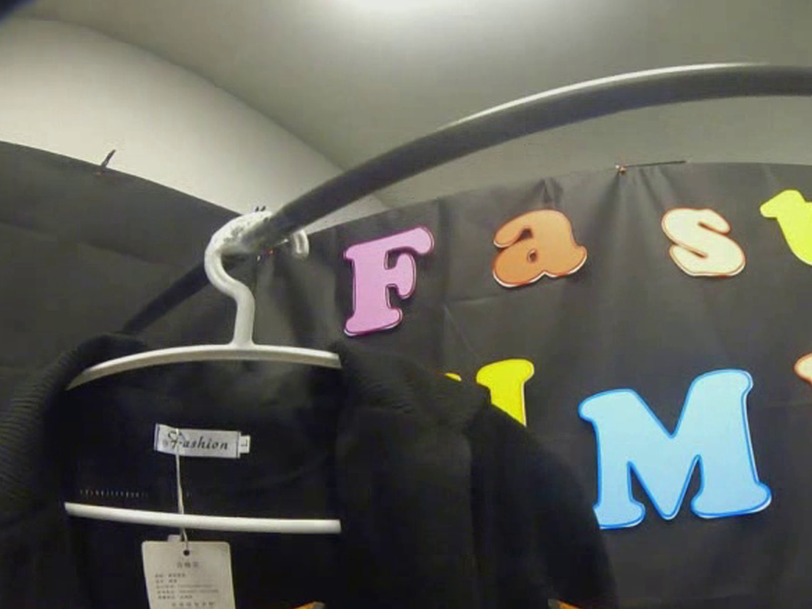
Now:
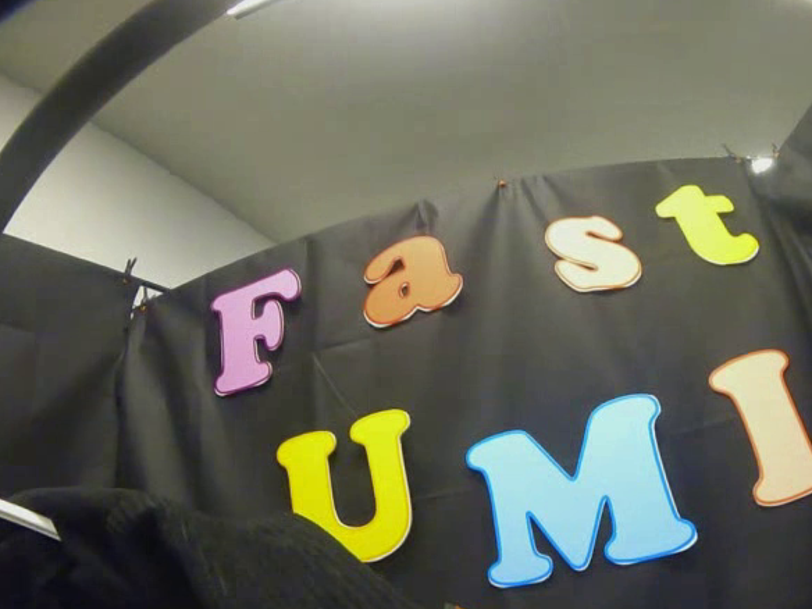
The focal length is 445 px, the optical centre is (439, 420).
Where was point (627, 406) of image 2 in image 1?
[724, 379]
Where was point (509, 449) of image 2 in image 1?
[618, 405]
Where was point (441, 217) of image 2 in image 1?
[566, 194]
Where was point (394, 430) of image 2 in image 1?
[518, 377]
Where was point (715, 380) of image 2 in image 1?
[800, 367]
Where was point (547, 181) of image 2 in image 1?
[663, 172]
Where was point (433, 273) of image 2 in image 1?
[559, 244]
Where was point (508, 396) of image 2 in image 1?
[620, 359]
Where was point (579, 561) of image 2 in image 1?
[668, 510]
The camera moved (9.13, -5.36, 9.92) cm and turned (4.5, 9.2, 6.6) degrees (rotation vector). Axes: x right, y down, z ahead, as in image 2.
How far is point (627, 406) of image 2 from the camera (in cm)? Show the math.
Same point in image 1: (724, 379)
Lens distortion: too large to triangulate
Depth by eye ≈ 68.4 cm
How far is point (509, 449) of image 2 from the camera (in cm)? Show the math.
Same point in image 1: (618, 405)
Lens distortion: too large to triangulate
Depth by eye ≈ 72.5 cm
